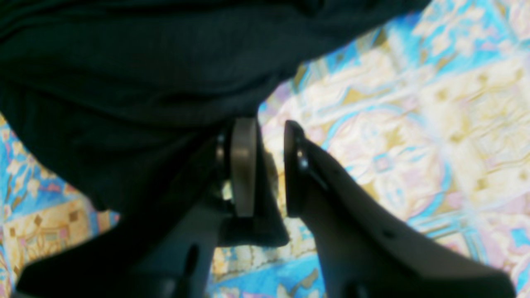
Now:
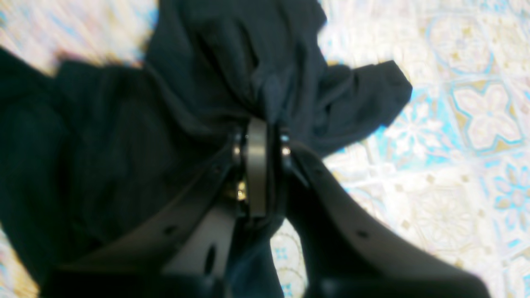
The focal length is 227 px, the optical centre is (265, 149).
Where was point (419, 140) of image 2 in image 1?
[462, 32]
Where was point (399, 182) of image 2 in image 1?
[440, 88]
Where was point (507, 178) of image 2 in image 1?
out of view
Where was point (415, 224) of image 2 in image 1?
[465, 137]
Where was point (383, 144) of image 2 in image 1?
[413, 44]
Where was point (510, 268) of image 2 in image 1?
out of view
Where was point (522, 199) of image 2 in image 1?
out of view
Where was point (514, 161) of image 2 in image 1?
out of view
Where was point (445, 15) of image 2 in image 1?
out of view
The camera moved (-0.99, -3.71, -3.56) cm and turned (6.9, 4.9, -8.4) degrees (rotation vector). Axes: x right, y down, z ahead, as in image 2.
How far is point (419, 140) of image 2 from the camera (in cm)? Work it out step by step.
Same point in image 1: (462, 32)
Lens distortion: small
Without the rotation = (462, 32) rotated by (-6.9, -4.9, 8.4) degrees = (434, 96)
Disparity in y = 96 - 140 = -44 px
Pixels from centre = 96 - 149 = -53 px
Depth = (focal length × move down - pixels from centre × move ahead) / disparity = (227 × (-3.71) - (-53) × (-3.56)) / (-44) = (-842.17 - 188.68) / (-44) = -1030.85 / (-44) = 23.4 cm
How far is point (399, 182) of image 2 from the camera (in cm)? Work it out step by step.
Same point in image 1: (440, 88)
Lens distortion: small
Without the rotation = (440, 88) rotated by (-6.9, -4.9, 8.4) degrees = (413, 142)
Disparity in y = 142 - 182 = -40 px
Pixels from centre = 142 - 149 = -7 px
Depth = (focal length × move down - pixels from centre × move ahead) / disparity = (227 × (-3.71) - (-7) × (-3.56)) / (-40) = (-842.17 - 24.92) / (-40) = -867.09 / (-40) = 21.7 cm
